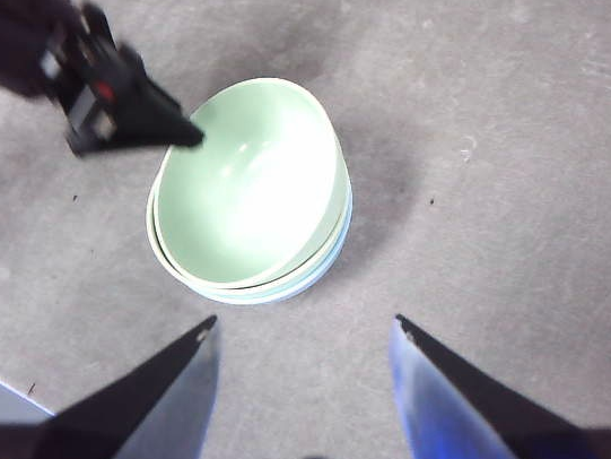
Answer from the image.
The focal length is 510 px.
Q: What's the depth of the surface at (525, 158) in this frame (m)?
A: Approx. 0.371 m.
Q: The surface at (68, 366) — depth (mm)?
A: Approx. 385 mm.
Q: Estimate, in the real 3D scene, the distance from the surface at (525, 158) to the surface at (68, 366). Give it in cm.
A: Approx. 37.2 cm.
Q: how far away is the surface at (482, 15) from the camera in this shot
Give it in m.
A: Approx. 0.430 m.
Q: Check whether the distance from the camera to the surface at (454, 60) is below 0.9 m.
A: Yes.
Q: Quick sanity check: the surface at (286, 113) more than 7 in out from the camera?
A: Yes.
